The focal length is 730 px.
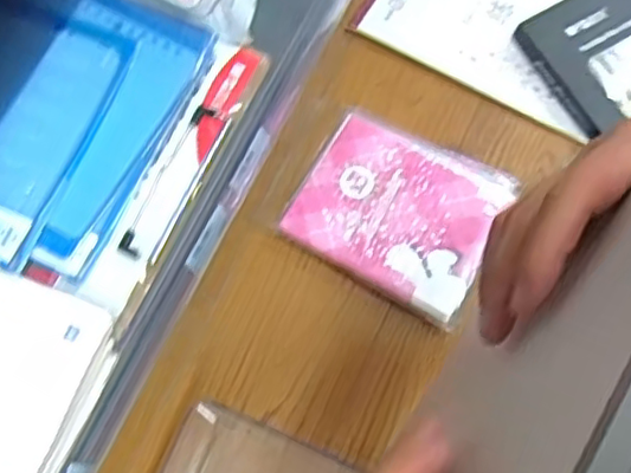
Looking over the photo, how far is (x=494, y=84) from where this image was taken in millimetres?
624

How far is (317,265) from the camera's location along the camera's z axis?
0.585m

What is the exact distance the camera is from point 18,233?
43.7 cm

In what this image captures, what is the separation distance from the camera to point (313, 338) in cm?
58.3

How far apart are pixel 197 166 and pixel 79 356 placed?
0.472 ft

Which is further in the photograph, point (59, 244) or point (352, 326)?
point (352, 326)

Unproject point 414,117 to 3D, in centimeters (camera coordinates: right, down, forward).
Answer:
(8.6, -10.3, 63.2)

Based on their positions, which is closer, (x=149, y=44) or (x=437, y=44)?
(x=149, y=44)

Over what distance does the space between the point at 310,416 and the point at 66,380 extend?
8.23 inches

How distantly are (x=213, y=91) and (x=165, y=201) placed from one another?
8.4cm

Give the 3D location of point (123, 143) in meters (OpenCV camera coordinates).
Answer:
(-0.126, -0.061, 0.479)

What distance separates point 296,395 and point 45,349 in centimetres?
21.2

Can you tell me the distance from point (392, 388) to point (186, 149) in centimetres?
24.3

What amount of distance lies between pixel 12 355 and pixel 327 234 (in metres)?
0.246

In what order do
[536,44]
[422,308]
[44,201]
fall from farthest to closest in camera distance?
[536,44]
[422,308]
[44,201]

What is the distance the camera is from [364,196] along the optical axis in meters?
0.584

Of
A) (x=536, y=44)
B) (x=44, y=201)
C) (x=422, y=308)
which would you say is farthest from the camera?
(x=536, y=44)

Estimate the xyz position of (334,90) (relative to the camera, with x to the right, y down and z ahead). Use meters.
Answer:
(0.016, -0.125, 0.624)

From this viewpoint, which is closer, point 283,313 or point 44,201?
point 44,201

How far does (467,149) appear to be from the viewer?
62.3 centimetres

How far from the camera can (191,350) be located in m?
0.574

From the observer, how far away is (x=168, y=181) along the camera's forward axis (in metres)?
0.487

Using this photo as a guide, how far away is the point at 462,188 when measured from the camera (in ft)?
1.924
